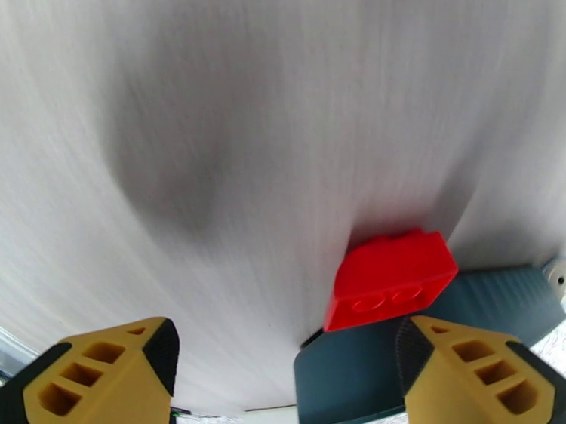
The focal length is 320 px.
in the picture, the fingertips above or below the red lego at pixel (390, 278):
Below.
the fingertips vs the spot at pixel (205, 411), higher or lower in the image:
Higher.
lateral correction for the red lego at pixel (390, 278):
Right.
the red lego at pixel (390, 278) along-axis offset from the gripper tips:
0.017 m.
